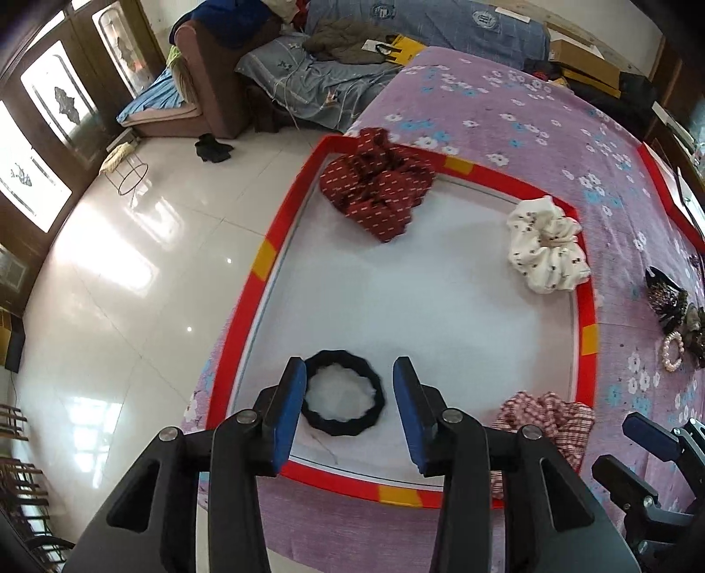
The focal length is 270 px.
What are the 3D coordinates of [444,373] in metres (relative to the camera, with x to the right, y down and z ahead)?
(0.063, 0.053, 0.169)

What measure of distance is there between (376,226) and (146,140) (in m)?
2.904

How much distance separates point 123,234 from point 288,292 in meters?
1.892

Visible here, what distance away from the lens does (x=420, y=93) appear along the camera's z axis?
0.309m

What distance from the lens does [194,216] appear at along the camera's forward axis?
1.258 metres

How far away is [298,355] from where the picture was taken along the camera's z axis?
6.96 inches

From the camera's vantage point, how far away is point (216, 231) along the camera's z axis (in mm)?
1199

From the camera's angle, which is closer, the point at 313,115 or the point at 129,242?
the point at 313,115

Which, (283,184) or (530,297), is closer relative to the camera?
(530,297)

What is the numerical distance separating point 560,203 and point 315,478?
30.8 cm

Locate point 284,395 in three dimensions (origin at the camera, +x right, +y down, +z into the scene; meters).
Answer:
(-0.025, 0.037, 0.094)

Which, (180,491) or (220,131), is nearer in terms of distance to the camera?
(180,491)

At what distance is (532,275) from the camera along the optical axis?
177 mm

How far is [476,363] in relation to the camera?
17.0cm

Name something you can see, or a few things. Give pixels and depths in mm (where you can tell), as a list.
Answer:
- dark red dotted scrunchie (377, 187): 197 mm
- black hair ring (344, 399)
- cream scrunchie (547, 245): 177 mm
- red-edged tray (265, 258): 180 mm

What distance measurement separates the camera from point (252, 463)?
0.063 m

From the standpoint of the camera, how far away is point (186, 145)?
1.556 m

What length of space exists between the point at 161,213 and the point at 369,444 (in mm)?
1753
